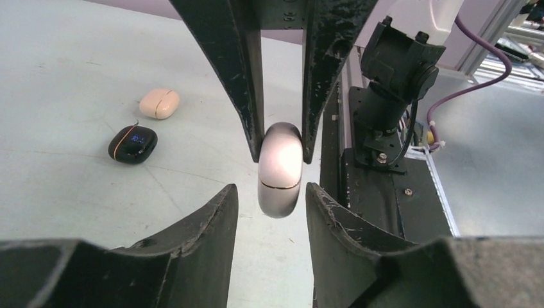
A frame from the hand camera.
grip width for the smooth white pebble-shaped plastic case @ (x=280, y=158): 2.2 centimetres
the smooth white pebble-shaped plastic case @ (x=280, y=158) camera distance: 13.4 centimetres
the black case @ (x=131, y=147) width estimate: 4.3 centimetres
